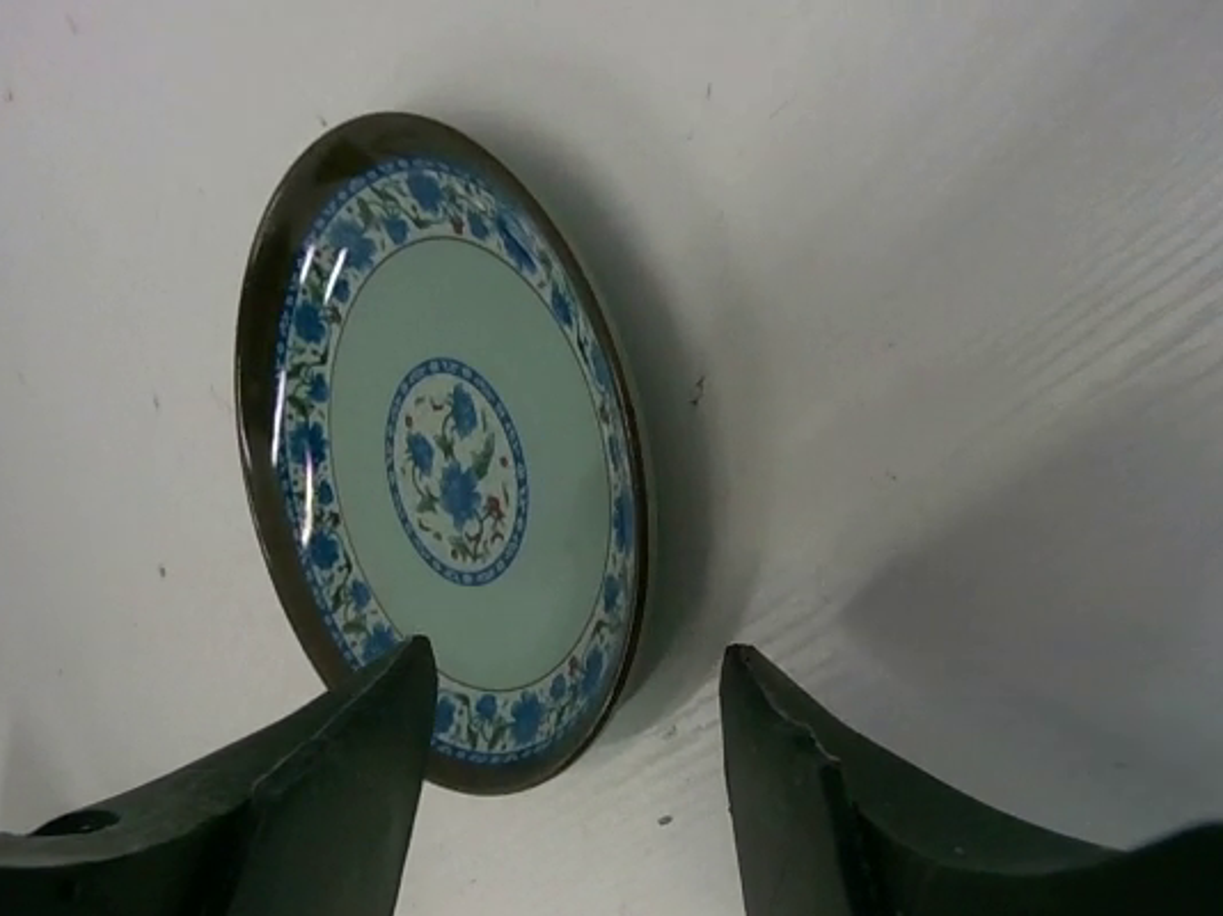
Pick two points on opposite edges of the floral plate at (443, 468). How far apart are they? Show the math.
True size ≈ 14.6 cm
Edges: (373, 115), (508, 789)
Apparent size = √((508 − 373)² + (789 − 115)²) = 687 px
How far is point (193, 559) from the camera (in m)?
0.340
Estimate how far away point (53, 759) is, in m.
0.568
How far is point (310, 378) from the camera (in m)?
0.240
